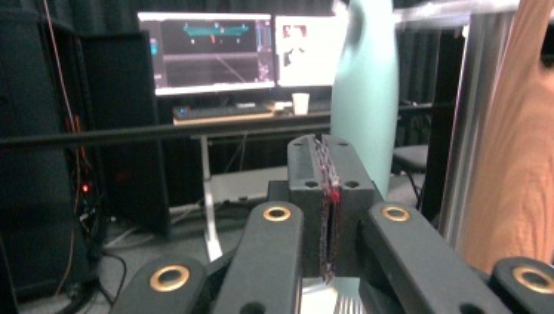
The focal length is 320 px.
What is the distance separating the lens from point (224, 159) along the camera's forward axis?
6.127ft

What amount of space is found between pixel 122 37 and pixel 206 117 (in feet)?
1.742

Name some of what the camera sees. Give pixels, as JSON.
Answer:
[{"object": "wooden handle", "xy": [542, 137]}, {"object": "pole", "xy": [467, 122]}]

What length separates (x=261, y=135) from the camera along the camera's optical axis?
6.245ft

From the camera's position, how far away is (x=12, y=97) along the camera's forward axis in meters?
1.130

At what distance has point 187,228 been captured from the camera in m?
1.950

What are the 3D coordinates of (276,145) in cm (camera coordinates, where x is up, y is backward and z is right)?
(6.8, -196.3, -0.3)

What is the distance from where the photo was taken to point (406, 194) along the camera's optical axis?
2353 millimetres

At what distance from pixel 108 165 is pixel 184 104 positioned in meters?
0.599

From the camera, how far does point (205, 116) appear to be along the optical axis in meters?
1.412

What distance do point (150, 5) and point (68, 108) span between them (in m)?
0.822

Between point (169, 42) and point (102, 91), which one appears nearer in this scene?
point (169, 42)

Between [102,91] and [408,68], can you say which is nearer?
[102,91]

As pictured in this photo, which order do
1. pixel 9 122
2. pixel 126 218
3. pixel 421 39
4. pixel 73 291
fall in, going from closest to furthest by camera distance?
pixel 9 122, pixel 73 291, pixel 126 218, pixel 421 39

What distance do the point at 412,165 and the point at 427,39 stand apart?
1136 millimetres

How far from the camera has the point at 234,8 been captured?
1.872 meters

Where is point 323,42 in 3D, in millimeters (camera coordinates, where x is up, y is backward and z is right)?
(592, -1643, 241)

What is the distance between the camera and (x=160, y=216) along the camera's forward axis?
165.4 cm
